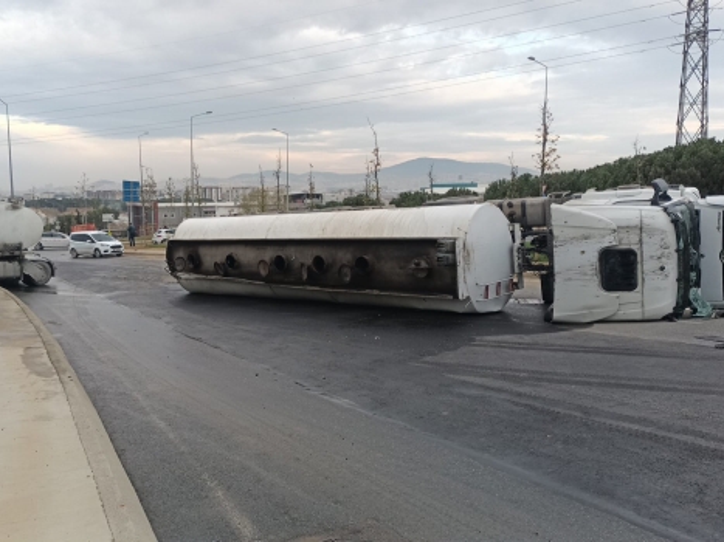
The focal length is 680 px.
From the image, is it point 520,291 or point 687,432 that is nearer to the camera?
point 687,432

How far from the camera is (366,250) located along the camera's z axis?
12778mm

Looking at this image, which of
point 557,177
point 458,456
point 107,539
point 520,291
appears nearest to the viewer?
point 107,539

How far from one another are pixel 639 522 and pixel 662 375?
3.96 meters

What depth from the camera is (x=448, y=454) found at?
5.56 meters

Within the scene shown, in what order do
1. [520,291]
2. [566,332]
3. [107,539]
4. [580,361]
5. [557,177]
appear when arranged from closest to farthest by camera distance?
[107,539] < [580,361] < [566,332] < [520,291] < [557,177]

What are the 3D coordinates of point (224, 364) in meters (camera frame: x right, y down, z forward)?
(-1.87, 1.27, 9.09)

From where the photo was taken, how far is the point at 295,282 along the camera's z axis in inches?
563

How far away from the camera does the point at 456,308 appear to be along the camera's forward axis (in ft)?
39.4

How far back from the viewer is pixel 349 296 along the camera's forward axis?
13536mm

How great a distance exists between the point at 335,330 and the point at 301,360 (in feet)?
7.51

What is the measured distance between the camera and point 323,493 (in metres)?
4.71

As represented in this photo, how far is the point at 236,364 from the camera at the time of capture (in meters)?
9.08

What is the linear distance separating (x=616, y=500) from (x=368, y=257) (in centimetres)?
845

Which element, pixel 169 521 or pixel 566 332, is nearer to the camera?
pixel 169 521

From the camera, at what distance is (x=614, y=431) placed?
240 inches

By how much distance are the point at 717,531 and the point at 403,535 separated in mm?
1866

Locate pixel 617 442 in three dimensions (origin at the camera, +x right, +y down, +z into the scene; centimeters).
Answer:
(211, 142, 582)

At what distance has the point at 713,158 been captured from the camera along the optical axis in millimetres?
43436

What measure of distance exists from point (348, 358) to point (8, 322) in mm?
6674

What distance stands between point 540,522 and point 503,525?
243mm

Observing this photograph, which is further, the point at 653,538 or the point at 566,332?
the point at 566,332

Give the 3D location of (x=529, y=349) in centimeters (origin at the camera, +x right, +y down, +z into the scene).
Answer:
(228, 107, 952)
